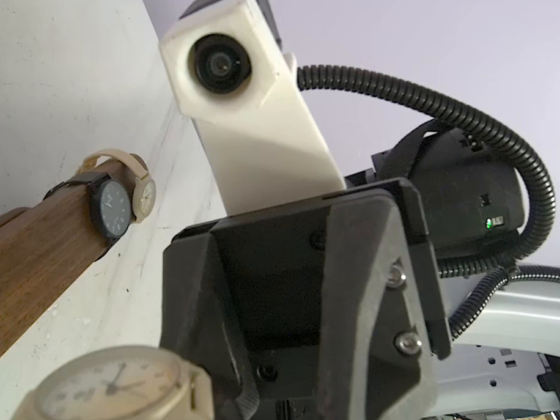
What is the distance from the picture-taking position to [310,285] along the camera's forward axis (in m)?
0.160

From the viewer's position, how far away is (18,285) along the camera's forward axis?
20.1cm

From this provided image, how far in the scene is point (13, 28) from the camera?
0.350 meters

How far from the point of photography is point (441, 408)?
17.35 inches

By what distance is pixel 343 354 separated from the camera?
0.324 feet

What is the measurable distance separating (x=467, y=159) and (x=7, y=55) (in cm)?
37.3

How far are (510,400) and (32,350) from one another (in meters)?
0.416

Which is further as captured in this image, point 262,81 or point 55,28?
point 55,28

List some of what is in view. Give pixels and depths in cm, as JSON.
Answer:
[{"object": "black-dial watch", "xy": [110, 210], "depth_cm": 27.6}]

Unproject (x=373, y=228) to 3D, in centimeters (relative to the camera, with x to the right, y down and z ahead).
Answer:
(2.7, 0.5, 13.0)

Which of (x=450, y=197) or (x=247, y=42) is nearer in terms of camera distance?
(x=247, y=42)

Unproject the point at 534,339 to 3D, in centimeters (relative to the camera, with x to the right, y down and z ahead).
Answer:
(17.8, 8.6, 33.3)

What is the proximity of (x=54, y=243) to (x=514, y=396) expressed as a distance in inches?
16.33

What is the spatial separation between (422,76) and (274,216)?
23.79 inches

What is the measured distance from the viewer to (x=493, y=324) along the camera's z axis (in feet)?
1.046

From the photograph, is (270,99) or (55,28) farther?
(55,28)

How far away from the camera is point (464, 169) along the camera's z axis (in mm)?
217

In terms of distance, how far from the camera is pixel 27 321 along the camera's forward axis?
0.206 metres
